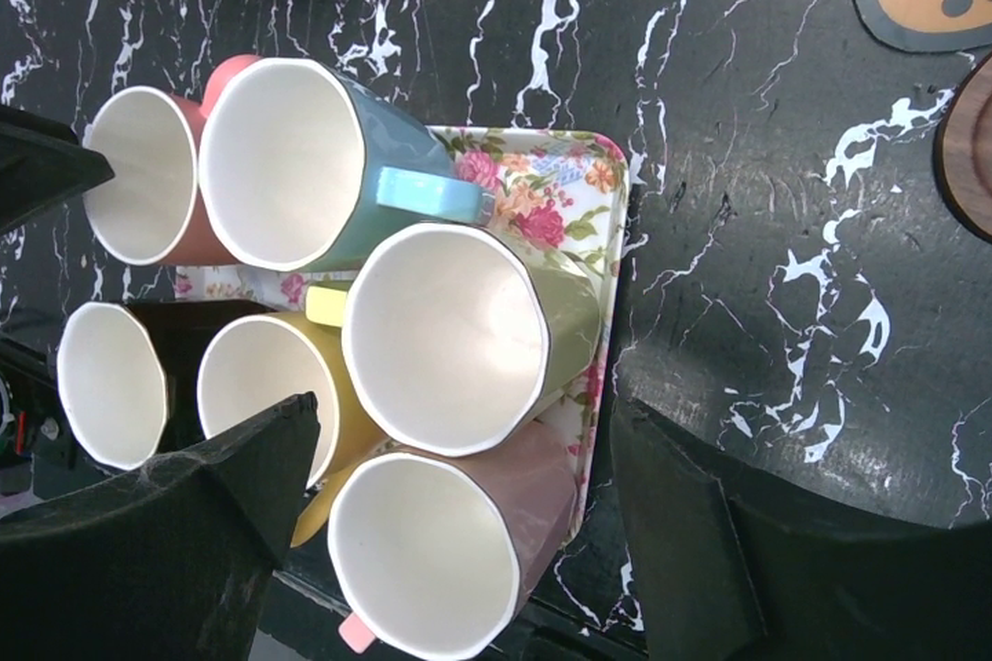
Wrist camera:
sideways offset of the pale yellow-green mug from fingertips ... Left 0.5 centimetres
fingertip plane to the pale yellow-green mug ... 7.3 centimetres
